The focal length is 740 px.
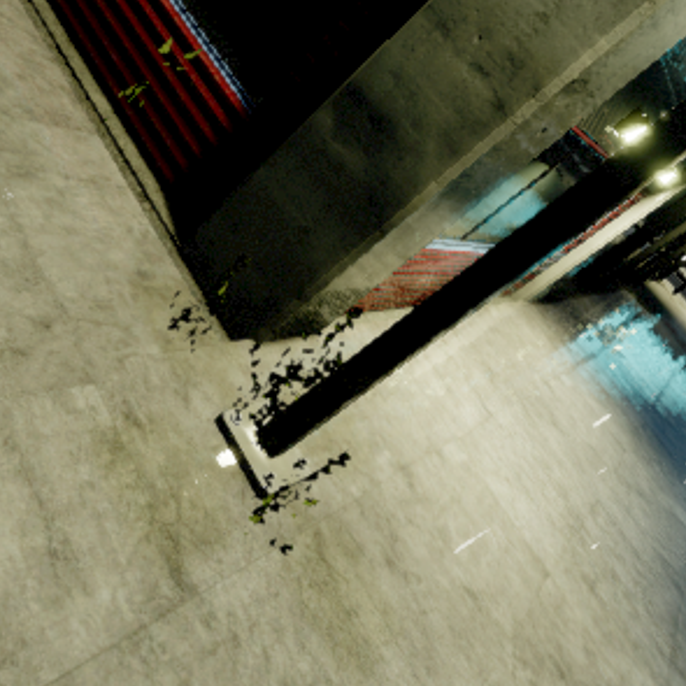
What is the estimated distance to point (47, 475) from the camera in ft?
10.7

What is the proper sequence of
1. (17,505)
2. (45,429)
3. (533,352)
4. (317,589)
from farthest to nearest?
(533,352) > (317,589) > (45,429) > (17,505)

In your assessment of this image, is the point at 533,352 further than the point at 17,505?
Yes

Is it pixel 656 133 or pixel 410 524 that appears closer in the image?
pixel 656 133

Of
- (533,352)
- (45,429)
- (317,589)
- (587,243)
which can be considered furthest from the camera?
(587,243)

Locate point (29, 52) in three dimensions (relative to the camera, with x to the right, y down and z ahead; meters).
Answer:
(-2.43, -2.25, 5.21)

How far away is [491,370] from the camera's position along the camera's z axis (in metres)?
8.99

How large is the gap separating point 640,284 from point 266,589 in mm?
26335

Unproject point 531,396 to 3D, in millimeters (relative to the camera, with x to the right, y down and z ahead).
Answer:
(2166, 531, 9516)

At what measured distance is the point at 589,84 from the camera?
4.52 meters

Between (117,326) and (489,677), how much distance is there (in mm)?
3142

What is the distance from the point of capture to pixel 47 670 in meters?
2.83

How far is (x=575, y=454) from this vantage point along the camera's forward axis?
938 cm

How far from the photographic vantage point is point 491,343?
968 centimetres

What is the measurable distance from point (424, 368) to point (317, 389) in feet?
10.7

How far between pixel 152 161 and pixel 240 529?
3.15 m

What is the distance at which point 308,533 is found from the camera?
14.9 feet

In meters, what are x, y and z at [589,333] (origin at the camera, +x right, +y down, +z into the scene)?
(4.48, -0.34, 14.84)

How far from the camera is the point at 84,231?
14.7ft

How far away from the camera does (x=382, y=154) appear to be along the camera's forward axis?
15.5 feet

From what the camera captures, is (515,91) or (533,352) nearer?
(515,91)

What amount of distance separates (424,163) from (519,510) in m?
3.68

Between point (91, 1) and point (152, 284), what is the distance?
10.0 ft
